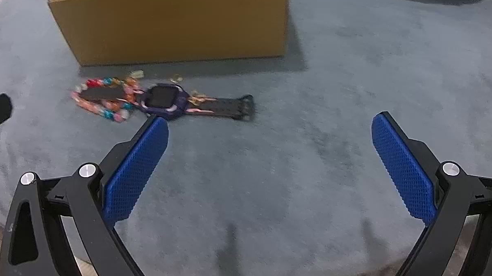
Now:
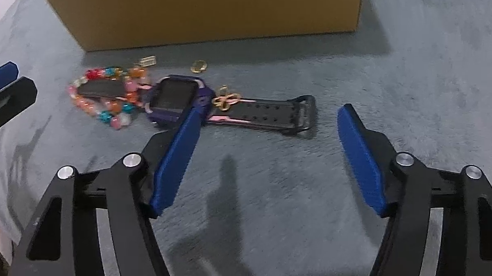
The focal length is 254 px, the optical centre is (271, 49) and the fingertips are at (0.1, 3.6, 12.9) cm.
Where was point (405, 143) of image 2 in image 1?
[314, 125]
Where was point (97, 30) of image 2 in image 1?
[94, 50]
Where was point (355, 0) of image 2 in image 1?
[280, 37]
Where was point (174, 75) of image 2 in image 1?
[161, 83]
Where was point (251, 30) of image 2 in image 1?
[212, 54]
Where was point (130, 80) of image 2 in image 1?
[127, 86]
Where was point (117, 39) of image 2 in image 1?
[110, 58]
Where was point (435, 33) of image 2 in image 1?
[343, 56]
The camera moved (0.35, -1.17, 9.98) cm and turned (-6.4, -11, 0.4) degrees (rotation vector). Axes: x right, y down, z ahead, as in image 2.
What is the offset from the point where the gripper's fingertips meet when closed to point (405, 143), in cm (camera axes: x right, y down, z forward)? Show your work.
In image 1: (314, 125)
Lens distortion: too large to triangulate
Depth ≈ 13.6 cm
Right of the camera ≈ 8.5 cm
Down from the camera ≈ 6.0 cm
Offset = (right, down, depth) - fingertips = (8.5, 6.0, 13.6) - (0.1, 3.6, 12.9) = (8.4, 2.4, 0.7) cm
Is that point where the fingertips would close? no
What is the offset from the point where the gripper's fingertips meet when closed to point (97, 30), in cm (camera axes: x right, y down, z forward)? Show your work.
In image 1: (94, 50)
Lens distortion: too large to triangulate
Depth ≈ 21.0 cm
Right of the camera ≈ -17.4 cm
Down from the camera ≈ -2.0 cm
Offset = (right, down, depth) - fingertips = (-17.4, -2.0, 21.0) - (0.1, 3.6, 12.9) = (-17.5, -5.6, 8.1) cm
Is that point where the fingertips would close? no
